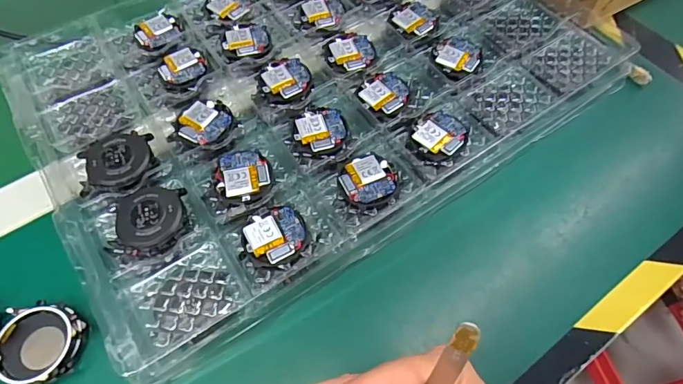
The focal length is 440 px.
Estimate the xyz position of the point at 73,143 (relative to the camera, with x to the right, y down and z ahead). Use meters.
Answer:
(-0.204, -0.037, 0.331)

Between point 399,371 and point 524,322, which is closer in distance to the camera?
point 399,371

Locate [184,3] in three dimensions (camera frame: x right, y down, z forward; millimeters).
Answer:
(-145, -174, 402)

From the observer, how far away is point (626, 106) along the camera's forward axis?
371 millimetres

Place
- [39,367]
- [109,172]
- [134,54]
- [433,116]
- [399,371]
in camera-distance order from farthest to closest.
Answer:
[134,54], [433,116], [109,172], [39,367], [399,371]

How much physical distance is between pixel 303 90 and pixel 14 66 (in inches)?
9.42

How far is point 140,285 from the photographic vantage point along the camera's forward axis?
0.276 metres

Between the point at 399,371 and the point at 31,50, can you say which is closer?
the point at 399,371

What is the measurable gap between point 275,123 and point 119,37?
0.562ft

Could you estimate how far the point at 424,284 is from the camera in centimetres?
30.5

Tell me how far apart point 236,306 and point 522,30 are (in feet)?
1.097

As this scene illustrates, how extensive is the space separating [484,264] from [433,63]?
0.561 ft

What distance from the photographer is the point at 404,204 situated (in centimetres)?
30.6

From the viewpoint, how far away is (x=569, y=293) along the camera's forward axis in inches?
11.38

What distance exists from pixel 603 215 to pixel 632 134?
0.091 meters

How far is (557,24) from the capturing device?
1.254 feet

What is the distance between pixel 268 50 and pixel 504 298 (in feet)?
0.888

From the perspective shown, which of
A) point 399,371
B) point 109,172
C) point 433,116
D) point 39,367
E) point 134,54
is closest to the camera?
point 399,371

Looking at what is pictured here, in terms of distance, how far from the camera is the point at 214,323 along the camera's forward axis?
0.268 m

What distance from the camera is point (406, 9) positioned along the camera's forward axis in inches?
15.46

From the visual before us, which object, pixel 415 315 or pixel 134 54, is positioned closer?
pixel 415 315

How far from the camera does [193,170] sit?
0.315 m

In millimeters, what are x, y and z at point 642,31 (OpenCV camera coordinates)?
(276, -147, 399)
